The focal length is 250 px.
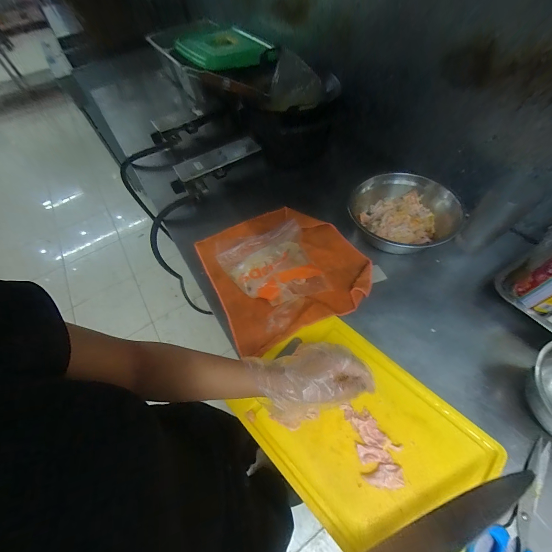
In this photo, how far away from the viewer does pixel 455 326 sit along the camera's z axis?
46.4 cm

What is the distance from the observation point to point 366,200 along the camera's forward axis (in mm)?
630

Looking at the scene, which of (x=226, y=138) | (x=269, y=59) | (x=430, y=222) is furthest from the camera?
(x=226, y=138)

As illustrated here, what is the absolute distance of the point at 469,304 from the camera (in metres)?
0.489

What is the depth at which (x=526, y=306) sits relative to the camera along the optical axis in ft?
1.492

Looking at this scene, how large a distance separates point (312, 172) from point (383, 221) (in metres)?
0.370

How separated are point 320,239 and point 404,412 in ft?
1.235

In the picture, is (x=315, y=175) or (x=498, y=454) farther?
(x=315, y=175)

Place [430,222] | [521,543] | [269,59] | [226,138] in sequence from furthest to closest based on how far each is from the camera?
[226,138] > [269,59] > [430,222] > [521,543]

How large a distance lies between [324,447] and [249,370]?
0.174m

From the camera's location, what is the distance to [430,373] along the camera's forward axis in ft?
1.400

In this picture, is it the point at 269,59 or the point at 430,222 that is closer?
the point at 430,222

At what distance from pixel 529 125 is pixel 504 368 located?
0.442m

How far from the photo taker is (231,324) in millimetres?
516

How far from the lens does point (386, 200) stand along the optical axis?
2.028ft

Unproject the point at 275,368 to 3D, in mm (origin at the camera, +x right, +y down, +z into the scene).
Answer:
(-1, 127, 344)

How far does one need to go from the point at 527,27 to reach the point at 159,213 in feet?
2.720

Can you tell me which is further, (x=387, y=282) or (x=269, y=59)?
(x=269, y=59)

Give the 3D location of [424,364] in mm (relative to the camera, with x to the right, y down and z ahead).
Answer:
(259, 154, 437)

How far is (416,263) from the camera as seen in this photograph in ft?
1.773

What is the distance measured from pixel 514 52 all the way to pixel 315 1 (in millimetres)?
439

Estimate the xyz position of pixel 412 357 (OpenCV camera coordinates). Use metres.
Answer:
(0.242, 0.145, 0.446)

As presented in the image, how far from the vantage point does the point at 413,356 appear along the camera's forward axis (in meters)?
0.446
